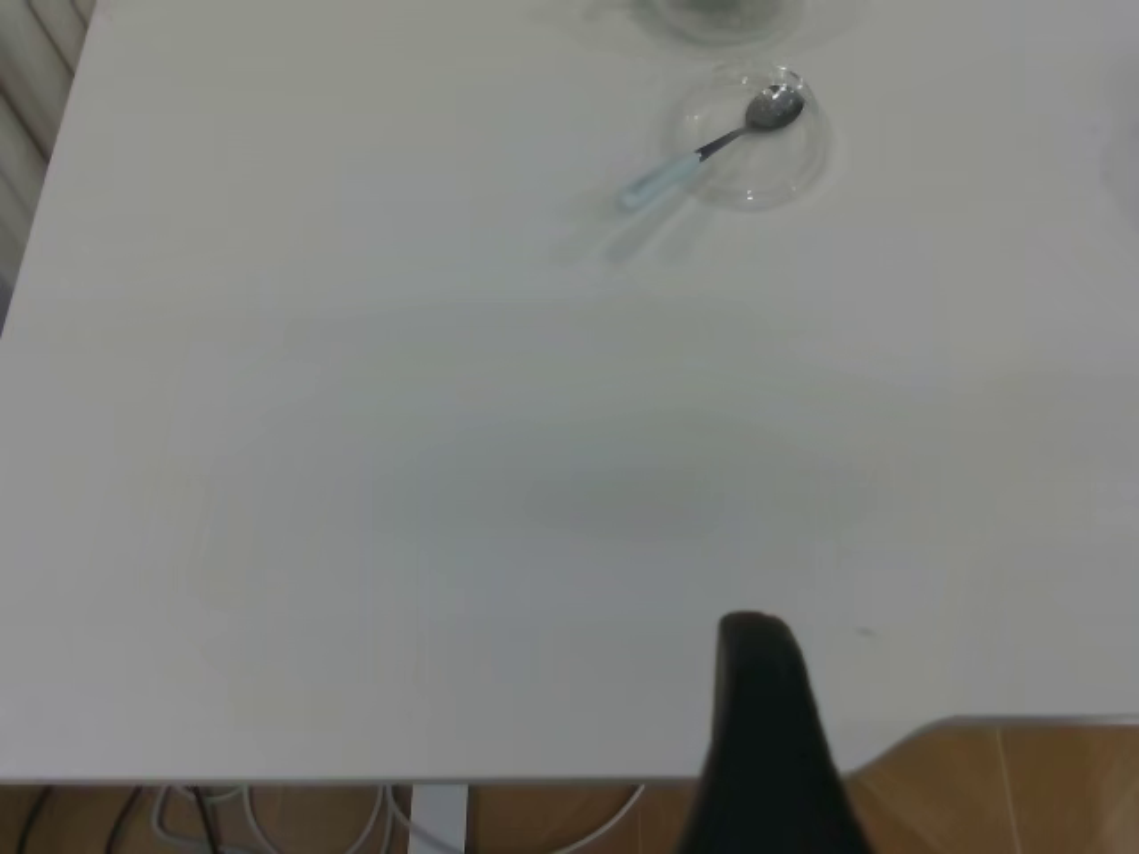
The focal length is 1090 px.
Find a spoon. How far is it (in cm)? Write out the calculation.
Location: (776, 105)
Opposite edges: (630, 210), (796, 93)
Size in the image = √((796 - 630)² + (210 - 93)²) = 203 px
Real size ≈ 11.4 cm
Depth = focal length · real size / size in the image = 1090 · 11.4 / 203 = 61.2 cm
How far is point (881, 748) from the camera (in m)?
0.448
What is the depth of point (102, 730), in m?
0.463
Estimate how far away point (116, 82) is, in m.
0.617
